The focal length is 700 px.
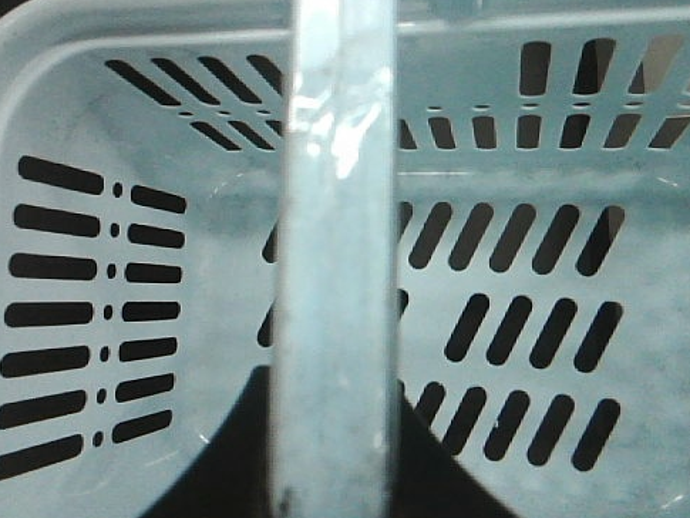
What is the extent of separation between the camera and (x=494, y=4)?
0.617 ft

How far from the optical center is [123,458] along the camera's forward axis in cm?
29.8

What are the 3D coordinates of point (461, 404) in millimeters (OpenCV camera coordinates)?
(53, 67, 328)

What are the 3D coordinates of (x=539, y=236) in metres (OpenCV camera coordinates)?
(0.089, -0.010, 0.325)

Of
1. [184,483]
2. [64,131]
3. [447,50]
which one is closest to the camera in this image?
[184,483]

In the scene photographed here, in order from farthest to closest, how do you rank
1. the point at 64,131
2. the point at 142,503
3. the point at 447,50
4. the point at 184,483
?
1. the point at 142,503
2. the point at 64,131
3. the point at 447,50
4. the point at 184,483

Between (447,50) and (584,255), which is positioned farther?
(584,255)

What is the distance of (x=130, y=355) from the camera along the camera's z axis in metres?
0.316

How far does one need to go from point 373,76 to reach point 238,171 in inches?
10.44

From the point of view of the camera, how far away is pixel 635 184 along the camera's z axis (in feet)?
1.024

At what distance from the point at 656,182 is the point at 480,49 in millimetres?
142

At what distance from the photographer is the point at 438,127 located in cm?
28.3

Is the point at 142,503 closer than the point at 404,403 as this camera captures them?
No

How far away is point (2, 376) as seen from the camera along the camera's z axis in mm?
240

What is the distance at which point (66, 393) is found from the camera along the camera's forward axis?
27.5 cm

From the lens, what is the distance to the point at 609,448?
1.024ft

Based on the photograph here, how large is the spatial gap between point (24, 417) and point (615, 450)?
0.240m

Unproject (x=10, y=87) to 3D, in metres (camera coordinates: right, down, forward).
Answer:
(-0.108, -0.055, 0.224)

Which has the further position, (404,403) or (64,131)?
(64,131)

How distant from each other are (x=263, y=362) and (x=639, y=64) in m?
0.213

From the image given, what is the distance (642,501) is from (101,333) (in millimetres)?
236

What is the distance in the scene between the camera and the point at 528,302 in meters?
0.326

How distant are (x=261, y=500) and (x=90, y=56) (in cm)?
18.6
